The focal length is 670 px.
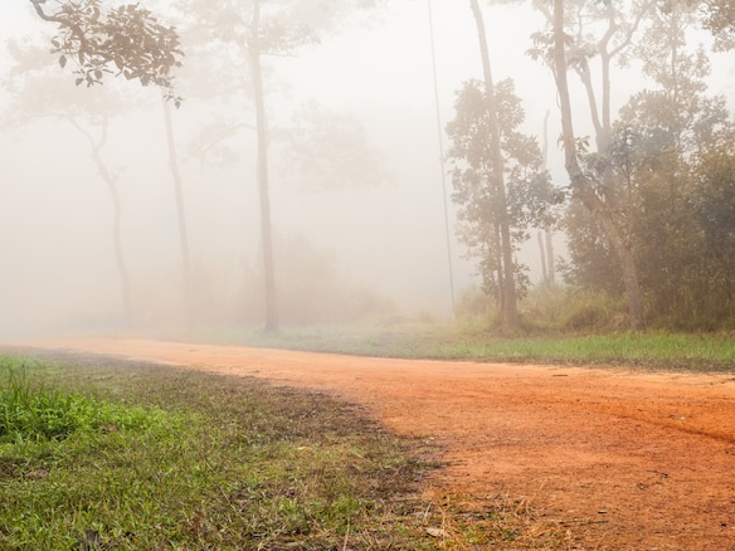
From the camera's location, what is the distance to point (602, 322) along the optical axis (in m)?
17.9

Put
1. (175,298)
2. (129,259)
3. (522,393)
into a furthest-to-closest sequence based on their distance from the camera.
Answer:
1. (129,259)
2. (175,298)
3. (522,393)

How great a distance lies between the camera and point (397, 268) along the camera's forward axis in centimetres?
6281

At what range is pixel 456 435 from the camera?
19.5 feet

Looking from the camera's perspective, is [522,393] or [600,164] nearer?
[522,393]

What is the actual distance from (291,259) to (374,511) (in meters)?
35.4

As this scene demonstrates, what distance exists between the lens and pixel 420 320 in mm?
29234

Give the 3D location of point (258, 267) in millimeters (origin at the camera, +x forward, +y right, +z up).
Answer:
(39538, -6397, 480)

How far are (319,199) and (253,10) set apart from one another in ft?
139

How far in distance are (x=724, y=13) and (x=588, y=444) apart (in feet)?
48.7

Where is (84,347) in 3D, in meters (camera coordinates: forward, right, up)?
(24.11, -10.09, -2.58)

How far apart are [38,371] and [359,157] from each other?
33545 mm

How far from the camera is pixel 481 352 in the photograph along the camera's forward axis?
15205 mm

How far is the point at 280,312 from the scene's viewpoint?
37202 mm

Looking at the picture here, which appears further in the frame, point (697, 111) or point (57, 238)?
point (57, 238)

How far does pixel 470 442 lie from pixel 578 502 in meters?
1.80

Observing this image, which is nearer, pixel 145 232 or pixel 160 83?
pixel 160 83

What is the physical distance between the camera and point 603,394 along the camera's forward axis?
305 inches

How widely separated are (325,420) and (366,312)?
30.6 meters

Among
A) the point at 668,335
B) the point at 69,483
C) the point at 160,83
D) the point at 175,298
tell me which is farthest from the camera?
the point at 175,298

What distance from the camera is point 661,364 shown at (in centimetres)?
1066

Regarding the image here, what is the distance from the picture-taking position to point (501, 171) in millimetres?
21859

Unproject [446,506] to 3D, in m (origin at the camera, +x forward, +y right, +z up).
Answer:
(3.93, 0.46, -1.36)
